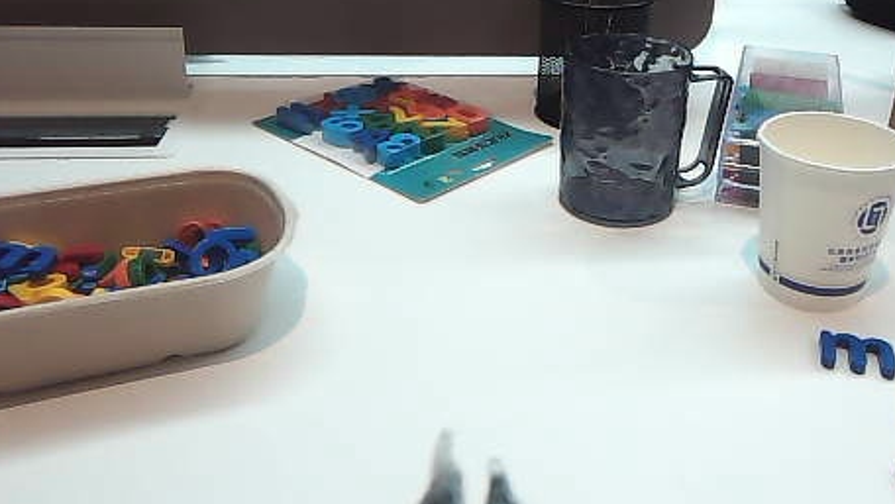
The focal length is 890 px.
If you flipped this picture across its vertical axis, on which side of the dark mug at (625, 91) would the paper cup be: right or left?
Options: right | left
left

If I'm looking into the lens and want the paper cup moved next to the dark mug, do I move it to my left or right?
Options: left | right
right

